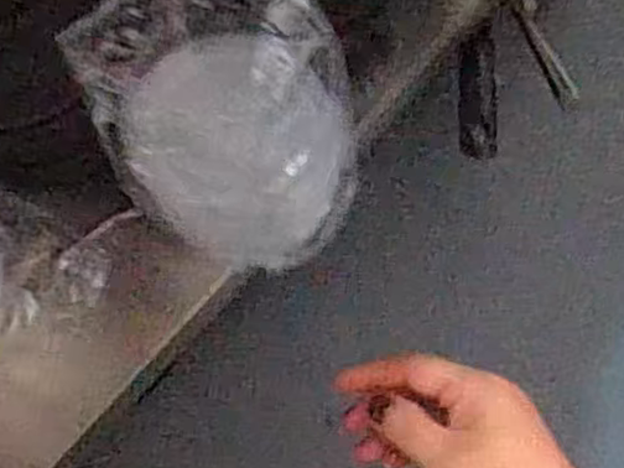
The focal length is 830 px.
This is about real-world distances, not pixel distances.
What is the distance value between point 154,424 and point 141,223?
0.230m

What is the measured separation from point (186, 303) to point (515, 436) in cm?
35.5

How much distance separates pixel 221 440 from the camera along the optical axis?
0.797m

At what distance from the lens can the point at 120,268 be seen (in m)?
0.657

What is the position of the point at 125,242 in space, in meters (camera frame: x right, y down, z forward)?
(-0.144, 0.006, 0.651)

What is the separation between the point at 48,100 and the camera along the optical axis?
1.967 feet

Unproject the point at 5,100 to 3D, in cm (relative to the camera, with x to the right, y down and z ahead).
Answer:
(-21.2, -9.2, 58.8)

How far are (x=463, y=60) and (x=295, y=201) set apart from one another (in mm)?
240

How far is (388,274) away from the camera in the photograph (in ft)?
2.660

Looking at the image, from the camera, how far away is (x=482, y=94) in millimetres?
775

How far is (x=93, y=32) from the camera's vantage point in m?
0.522

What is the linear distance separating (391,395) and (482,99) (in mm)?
453

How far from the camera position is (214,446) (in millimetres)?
796

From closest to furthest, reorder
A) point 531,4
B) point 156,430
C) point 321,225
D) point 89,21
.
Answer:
point 89,21 → point 321,225 → point 156,430 → point 531,4

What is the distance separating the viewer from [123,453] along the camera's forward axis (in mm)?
775

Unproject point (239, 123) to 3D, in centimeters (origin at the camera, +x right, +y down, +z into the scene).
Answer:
(-5.4, -8.4, 63.4)

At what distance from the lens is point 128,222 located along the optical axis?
2.130 feet

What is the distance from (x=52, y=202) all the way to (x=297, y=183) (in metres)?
0.183

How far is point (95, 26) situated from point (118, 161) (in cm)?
9.2

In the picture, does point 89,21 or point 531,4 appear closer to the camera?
point 89,21

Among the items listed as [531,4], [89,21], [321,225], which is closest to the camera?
[89,21]

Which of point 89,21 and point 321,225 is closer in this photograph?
point 89,21
